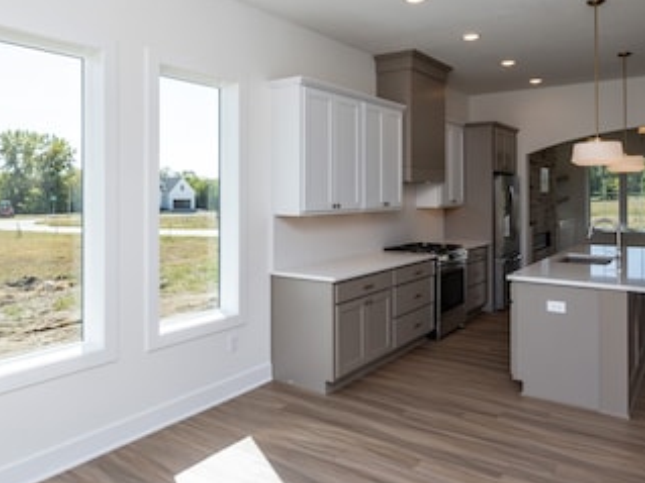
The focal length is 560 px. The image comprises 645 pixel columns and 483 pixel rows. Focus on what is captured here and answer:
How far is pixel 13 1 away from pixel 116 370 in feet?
6.65

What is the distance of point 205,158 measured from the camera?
12.9 feet

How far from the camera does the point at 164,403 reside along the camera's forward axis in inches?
139

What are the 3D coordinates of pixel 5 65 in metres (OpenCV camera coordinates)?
(-1.62, -0.90, 2.77)

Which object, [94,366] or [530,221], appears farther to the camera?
[530,221]

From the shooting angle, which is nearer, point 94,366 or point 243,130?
point 94,366

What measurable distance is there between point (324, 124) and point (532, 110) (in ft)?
13.1

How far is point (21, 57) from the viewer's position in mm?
2832

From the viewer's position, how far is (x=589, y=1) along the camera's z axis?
3.98m

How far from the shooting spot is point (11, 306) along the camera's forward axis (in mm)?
2877

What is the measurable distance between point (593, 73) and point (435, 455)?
496 centimetres

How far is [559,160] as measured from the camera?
371 inches

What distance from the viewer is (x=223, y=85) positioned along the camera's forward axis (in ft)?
13.0

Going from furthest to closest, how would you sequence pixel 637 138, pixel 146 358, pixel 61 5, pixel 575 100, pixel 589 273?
pixel 637 138
pixel 575 100
pixel 589 273
pixel 146 358
pixel 61 5

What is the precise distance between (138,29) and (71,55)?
0.43 metres

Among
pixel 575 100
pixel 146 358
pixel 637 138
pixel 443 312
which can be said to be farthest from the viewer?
pixel 637 138

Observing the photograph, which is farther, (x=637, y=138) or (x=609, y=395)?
(x=637, y=138)

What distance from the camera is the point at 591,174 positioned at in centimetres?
1162

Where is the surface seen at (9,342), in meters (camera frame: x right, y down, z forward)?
(-1.62, 0.51, 2.87)

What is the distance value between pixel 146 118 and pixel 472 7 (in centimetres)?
251

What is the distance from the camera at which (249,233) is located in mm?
4106

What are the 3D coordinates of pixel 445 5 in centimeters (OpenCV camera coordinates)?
(89, -174, 407)

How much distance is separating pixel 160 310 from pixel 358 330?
1511mm
